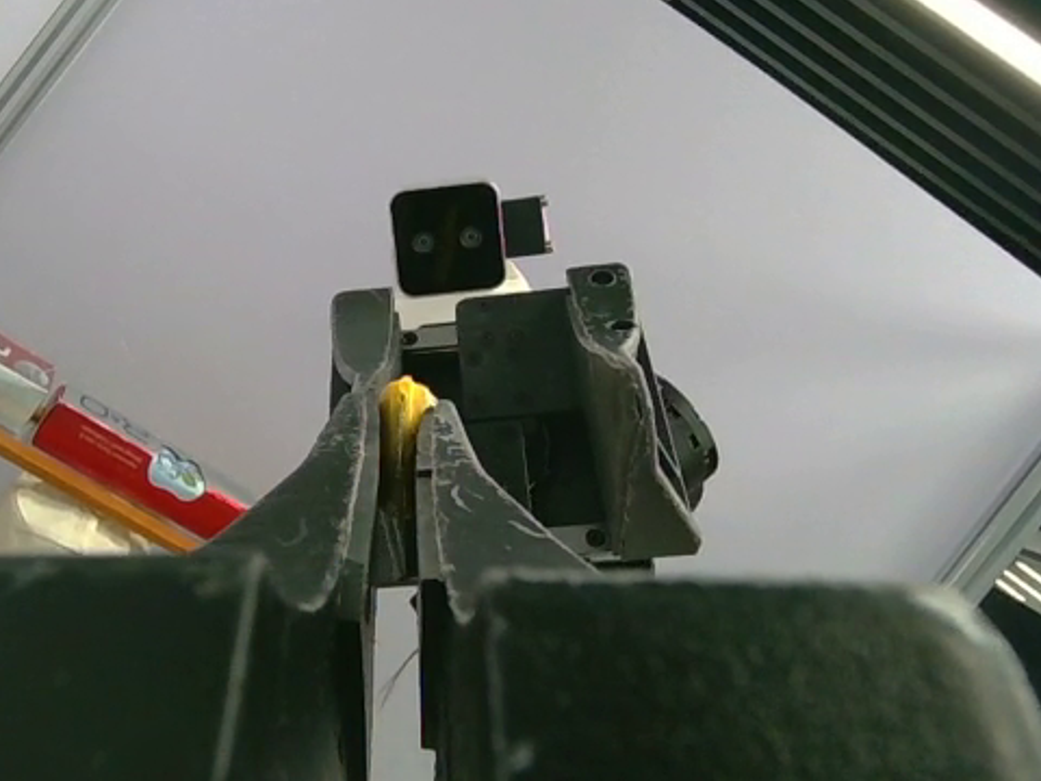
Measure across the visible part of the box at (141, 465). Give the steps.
Actual size ≈ 4.9 cm
Edge pixels: (124, 494), (158, 439)
Size in the image = √((158 − 124)² + (494 − 439)²) = 65 px
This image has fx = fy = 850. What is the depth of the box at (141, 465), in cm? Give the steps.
Depth = focal length × actual size ÷ size in the image = 850 × 4.9 ÷ 65 = 64.1 cm
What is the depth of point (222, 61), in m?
0.893
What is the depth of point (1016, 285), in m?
0.847
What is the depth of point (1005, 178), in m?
2.950
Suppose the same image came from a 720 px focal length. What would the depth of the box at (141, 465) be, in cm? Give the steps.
Depth = focal length × actual size ÷ size in the image = 720 × 4.9 ÷ 65 = 54.3 cm
